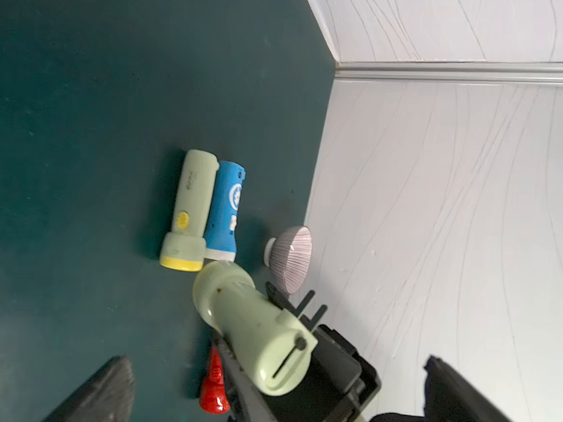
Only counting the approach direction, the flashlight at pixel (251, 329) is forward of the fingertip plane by 7.6 cm.
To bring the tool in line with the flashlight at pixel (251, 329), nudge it left.
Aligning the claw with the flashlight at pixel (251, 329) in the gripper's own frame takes 1.6 cm to the left and 6.8 cm down.
